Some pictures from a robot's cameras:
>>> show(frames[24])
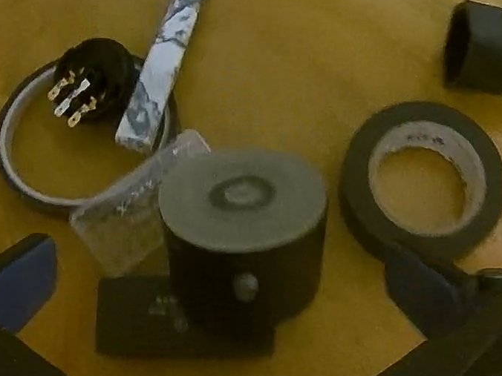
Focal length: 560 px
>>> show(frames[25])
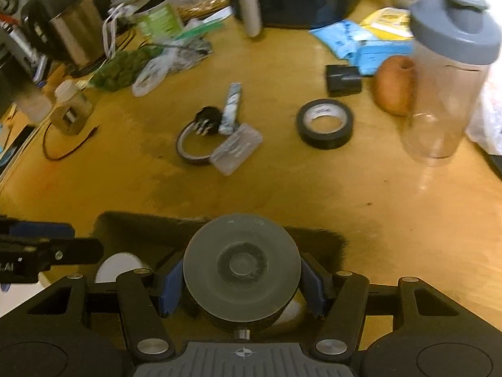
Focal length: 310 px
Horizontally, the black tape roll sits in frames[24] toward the right.
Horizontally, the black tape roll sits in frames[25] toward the right.
